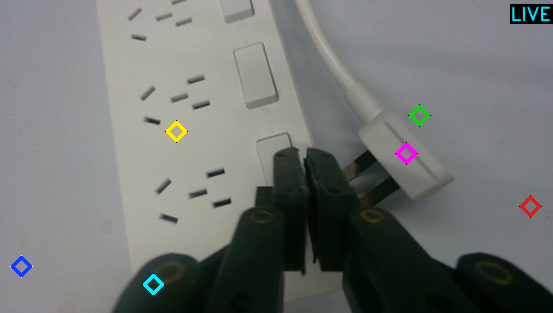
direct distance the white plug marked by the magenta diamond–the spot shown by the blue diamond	193 mm
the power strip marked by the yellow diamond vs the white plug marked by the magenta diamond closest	The white plug
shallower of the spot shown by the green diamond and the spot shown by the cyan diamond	The spot shown by the cyan diamond
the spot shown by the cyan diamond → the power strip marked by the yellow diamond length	82 mm
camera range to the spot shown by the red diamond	124 mm
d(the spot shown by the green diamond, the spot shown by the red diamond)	61 mm
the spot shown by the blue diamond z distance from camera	146 mm
